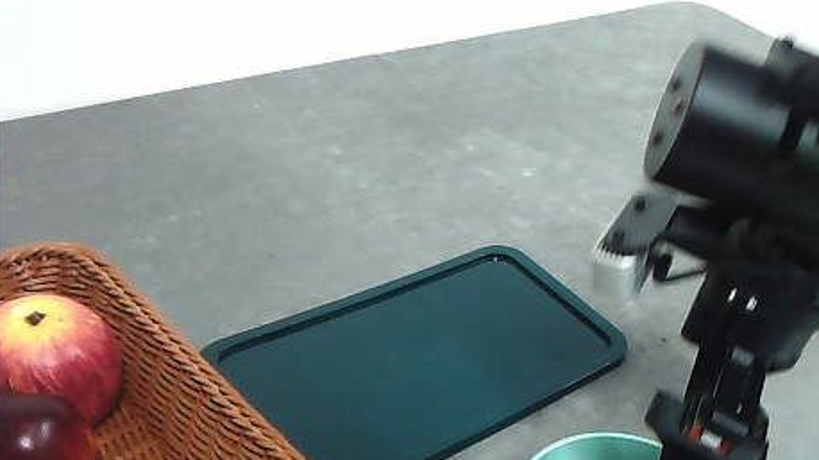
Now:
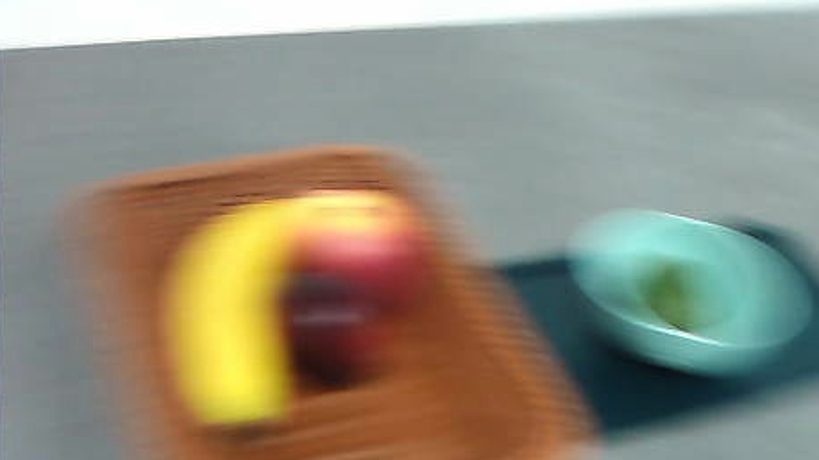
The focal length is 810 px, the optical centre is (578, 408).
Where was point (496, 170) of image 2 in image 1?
[205, 241]
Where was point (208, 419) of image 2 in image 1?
out of view
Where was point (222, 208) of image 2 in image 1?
out of view
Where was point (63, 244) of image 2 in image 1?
out of view
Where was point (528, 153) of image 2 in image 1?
[238, 217]
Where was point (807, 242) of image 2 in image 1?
[541, 257]
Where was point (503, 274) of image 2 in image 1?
[232, 350]
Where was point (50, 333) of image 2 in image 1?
out of view
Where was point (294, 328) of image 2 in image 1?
out of view
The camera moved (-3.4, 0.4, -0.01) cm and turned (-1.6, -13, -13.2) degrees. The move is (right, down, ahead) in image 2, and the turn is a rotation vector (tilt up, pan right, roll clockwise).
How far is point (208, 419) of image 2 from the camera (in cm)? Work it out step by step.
Same point in image 1: out of view, so can't triangulate
Depth ≈ 42.1 cm
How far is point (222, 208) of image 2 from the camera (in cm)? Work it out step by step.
Same point in image 1: out of view, so can't triangulate
Depth ≈ 51.9 cm
